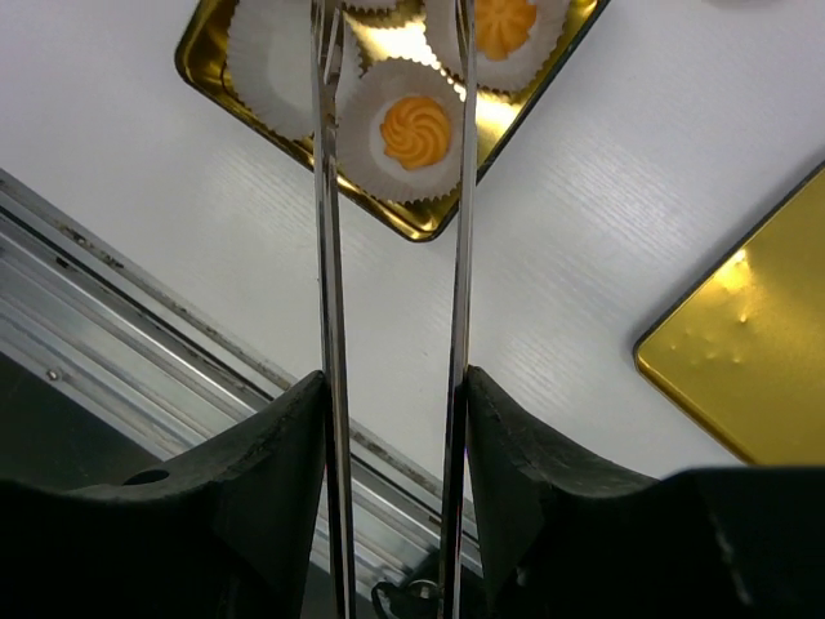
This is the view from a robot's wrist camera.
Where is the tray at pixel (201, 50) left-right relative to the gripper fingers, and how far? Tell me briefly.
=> Looks like 11.1 cm to the left.
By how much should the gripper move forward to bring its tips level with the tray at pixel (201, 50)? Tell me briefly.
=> Roughly 20.7 cm ahead of the tips.
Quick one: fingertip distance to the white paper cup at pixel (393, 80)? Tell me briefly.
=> About 19.9 cm straight-line.
